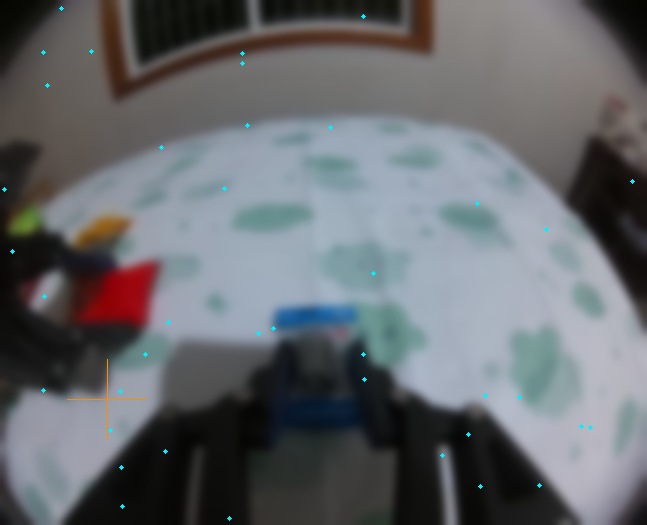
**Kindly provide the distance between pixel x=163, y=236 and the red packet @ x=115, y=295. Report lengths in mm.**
The distance from pixel x=163, y=236 to the red packet @ x=115, y=295 is 80 mm.

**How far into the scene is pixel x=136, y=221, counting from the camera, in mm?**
The camera sees pixel x=136, y=221 at a depth of 232 mm.

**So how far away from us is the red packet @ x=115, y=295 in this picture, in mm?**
The camera is separated from the red packet @ x=115, y=295 by 142 mm.

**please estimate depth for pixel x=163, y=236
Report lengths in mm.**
The distance from the camera to pixel x=163, y=236 comes out to 206 mm.

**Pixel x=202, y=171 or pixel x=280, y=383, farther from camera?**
Comparing pixel x=202, y=171 with pixel x=280, y=383, the object at greater depth is pixel x=202, y=171.

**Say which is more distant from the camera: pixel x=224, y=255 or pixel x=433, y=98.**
Comparing pixel x=224, y=255 with pixel x=433, y=98, the object at greater depth is pixel x=433, y=98.

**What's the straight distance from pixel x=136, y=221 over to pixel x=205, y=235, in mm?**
The direct distance between pixel x=136, y=221 and pixel x=205, y=235 works out to 123 mm.

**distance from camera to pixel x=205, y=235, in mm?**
From where the picture was taken, pixel x=205, y=235 is about 200 mm away.

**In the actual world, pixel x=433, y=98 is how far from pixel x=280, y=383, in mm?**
In the real scene, pixel x=433, y=98 and pixel x=280, y=383 are separated by 1314 mm, point to point.

